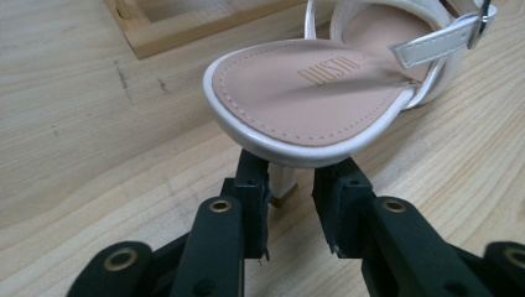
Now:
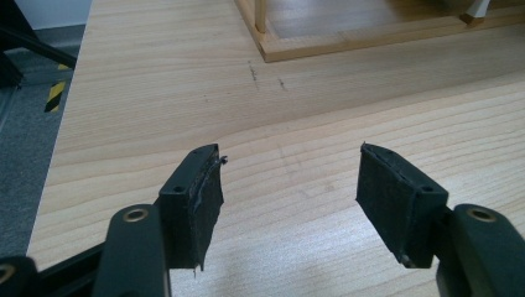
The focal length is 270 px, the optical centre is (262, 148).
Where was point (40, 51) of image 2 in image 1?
out of view
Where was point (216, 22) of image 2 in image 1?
[65, 13]
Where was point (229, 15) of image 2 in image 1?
[84, 0]
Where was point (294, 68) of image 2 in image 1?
[177, 60]
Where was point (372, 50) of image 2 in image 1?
[272, 17]
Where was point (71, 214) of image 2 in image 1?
out of view
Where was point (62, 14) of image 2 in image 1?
out of view
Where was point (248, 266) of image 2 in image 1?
out of view
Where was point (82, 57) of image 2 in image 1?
out of view
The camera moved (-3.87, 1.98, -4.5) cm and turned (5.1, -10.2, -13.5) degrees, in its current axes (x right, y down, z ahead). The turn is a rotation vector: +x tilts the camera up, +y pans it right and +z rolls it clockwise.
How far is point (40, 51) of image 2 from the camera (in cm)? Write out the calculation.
In image 1: out of view, so can't triangulate
Depth by eye ≈ 106.8 cm
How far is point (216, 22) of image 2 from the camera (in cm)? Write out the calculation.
In image 1: (65, 13)
Lens distortion: small
Without the rotation = (65, 13) rotated by (-5.1, 10.2, 13.5) degrees = (165, 21)
Disparity in x = 165 − 216 = -51 px
Pixels from centre = 165 − 262 = -97 px
Depth = (focal length × move right − pixels from centre × move ahead) / disparity = (270 × (-3.87) − (-97) × (-4.5)) / (-51) = (-1044.9 − 436.5) / (-51) = -1481.4 / (-51) = 29.0 cm
